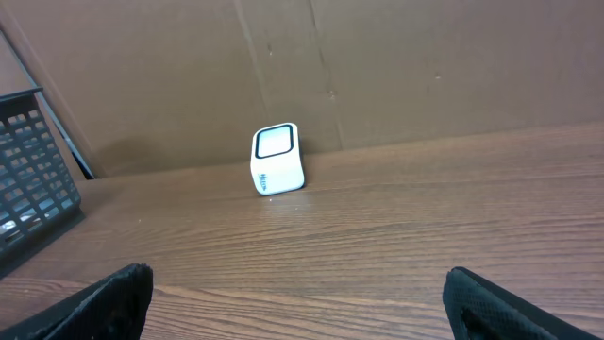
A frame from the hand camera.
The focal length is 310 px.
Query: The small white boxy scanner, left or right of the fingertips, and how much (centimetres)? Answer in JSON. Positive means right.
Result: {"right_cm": -4.0}
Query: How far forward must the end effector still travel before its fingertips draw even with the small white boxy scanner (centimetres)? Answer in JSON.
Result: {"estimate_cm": 41.0}
